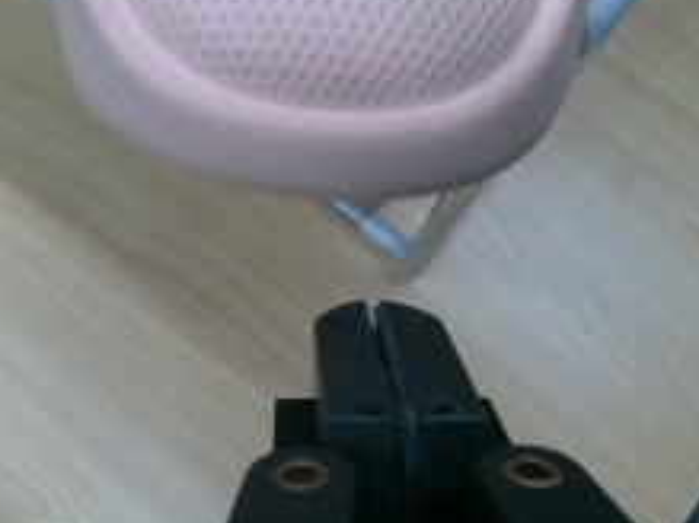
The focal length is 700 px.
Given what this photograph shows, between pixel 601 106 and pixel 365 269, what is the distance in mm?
144

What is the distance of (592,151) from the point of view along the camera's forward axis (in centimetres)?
35.0

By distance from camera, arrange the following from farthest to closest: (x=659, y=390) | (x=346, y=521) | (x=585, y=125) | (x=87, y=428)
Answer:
(x=585, y=125), (x=659, y=390), (x=87, y=428), (x=346, y=521)

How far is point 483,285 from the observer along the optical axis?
0.332 meters

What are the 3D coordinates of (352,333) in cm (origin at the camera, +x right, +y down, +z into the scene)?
(0.0, 1.2, 11.3)

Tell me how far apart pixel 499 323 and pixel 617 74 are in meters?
0.140

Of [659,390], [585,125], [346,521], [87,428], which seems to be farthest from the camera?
[585,125]

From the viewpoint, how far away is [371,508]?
0.082 metres

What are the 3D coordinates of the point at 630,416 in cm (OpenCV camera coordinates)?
(13.1, 7.3, 32.7)

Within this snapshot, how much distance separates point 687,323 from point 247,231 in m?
0.214

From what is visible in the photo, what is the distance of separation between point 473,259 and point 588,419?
0.092 metres

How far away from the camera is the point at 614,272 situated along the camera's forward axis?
1.113ft

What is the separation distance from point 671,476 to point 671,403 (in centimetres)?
3.4

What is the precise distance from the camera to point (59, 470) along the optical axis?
29.8cm

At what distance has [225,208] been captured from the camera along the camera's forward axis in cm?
32.9

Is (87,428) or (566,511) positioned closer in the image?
(566,511)

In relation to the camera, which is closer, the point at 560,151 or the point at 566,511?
the point at 566,511

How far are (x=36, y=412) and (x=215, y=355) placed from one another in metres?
0.084

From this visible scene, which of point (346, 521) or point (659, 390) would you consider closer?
point (346, 521)

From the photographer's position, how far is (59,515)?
295 mm

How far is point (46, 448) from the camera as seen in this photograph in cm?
30.0

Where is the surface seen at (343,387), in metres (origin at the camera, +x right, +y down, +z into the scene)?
(-0.001, 0.016, 0.090)

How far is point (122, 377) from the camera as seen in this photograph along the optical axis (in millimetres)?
309
